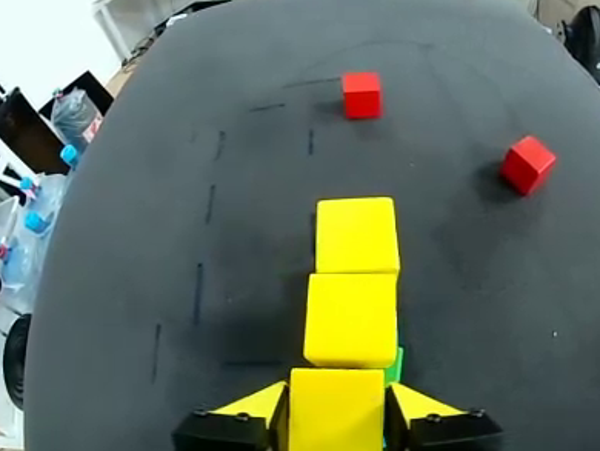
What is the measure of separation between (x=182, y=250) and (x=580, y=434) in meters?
0.319

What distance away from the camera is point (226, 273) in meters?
0.223

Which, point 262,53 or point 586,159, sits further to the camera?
point 262,53

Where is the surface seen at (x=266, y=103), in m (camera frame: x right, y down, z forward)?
(-0.035, -0.124, 0.312)

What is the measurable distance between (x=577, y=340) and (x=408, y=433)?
0.176 meters

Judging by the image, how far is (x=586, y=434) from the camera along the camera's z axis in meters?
0.112

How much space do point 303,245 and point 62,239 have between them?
0.886 feet

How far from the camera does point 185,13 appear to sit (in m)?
2.200

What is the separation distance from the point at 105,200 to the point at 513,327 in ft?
1.221

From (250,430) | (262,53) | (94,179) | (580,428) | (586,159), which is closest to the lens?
(250,430)

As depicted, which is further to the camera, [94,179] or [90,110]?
[90,110]

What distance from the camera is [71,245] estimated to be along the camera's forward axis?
0.902 ft

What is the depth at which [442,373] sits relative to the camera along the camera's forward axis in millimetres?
162

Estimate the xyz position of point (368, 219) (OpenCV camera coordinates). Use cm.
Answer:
(2.6, -0.3, 12.1)

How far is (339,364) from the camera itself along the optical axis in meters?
0.096

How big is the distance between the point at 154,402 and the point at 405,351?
0.172 m

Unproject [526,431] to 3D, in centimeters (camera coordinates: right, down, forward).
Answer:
(13.5, 12.2, 12.9)

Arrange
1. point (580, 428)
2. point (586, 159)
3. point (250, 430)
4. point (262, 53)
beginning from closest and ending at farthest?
point (250, 430)
point (580, 428)
point (586, 159)
point (262, 53)

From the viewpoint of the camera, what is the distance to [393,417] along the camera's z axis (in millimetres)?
87

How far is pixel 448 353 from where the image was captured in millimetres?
167

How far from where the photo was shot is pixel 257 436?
0.231 feet

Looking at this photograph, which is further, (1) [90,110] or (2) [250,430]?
(1) [90,110]

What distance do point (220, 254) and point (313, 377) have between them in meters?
0.148
